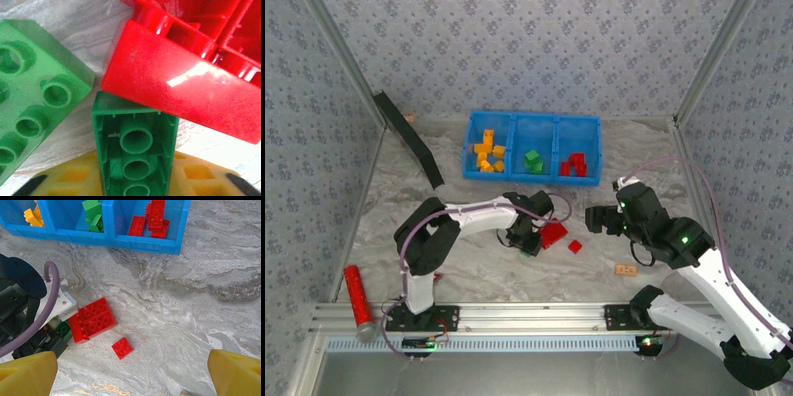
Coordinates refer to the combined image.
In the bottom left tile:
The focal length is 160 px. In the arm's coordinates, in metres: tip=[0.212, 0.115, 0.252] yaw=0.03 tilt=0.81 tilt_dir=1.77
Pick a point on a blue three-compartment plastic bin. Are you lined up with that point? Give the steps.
Blue three-compartment plastic bin: at (144, 244)
Spot straight below the gripper: (153, 357)
Gap right in the image ≈ -0.001 m
Gap up in the image ≈ 0.224 m
Image right, in the arm's axes = (cos(yaw), sin(yaw)) = (cos(0.03), sin(0.03)) = (1.000, 0.030)
Image up, in the arm's axes = (-sin(yaw), cos(yaw)) = (-0.030, 1.000)
Move = gap right * image right + gap up * image up = -0.001 * (1.000, 0.030) + 0.224 * (-0.030, 1.000) = (-0.008, 0.224) m
New position = tip + move = (0.212, 0.115) + (-0.008, 0.224) = (0.204, 0.339) m
Distance to move = sqrt((-0.008)^2 + 0.224^2) = 0.224 m
Lined up (within 0.02 m)? 0.224 >= 0.02, so no
